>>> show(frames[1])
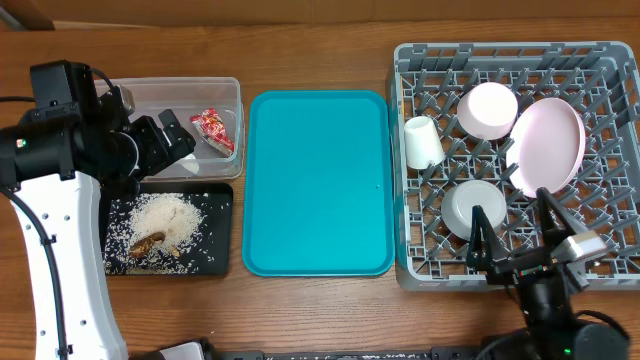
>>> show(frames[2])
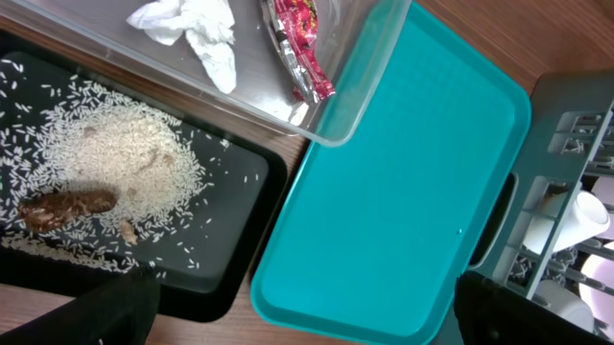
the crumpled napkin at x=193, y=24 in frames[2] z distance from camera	10.0 inches
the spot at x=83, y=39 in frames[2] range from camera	10.5 inches
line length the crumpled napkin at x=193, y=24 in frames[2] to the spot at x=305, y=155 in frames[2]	6.4 inches
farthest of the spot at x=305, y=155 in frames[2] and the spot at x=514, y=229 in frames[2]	the spot at x=514, y=229 in frames[2]
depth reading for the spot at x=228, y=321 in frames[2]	14.0 inches
